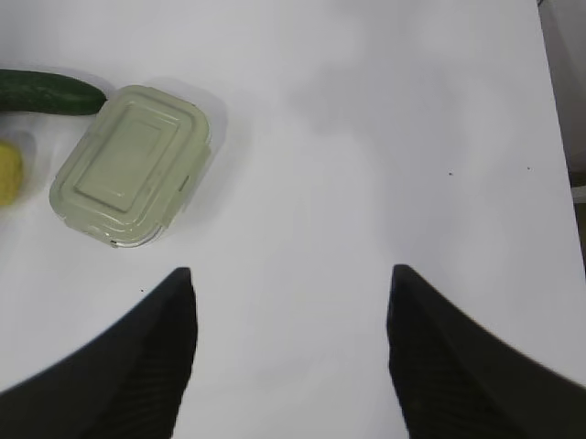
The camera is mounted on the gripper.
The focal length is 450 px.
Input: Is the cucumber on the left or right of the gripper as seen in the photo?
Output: left
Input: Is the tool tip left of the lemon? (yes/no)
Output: No.
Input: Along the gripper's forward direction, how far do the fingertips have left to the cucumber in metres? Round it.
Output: 0.36
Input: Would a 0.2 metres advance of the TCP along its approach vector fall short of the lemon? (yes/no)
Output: Yes.
